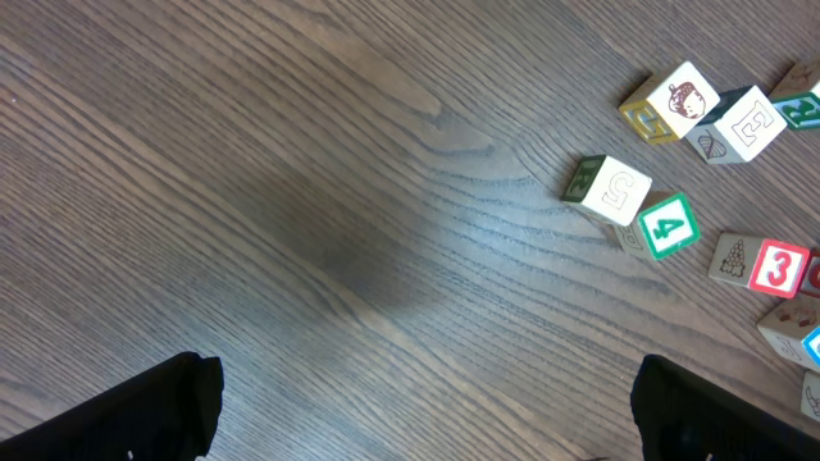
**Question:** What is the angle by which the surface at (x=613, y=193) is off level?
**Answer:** 2 deg.

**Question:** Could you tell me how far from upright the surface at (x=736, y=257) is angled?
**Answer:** 1 deg.

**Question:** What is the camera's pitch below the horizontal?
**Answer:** 83 deg.

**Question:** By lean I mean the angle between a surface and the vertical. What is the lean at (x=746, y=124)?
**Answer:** 89 deg.

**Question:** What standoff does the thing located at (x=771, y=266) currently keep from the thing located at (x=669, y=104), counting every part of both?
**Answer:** 74 mm.

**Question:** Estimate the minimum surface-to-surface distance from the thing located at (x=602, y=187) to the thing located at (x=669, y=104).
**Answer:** 24 mm.

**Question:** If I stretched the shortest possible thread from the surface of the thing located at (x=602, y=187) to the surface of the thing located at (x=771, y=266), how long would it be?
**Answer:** 74 mm.

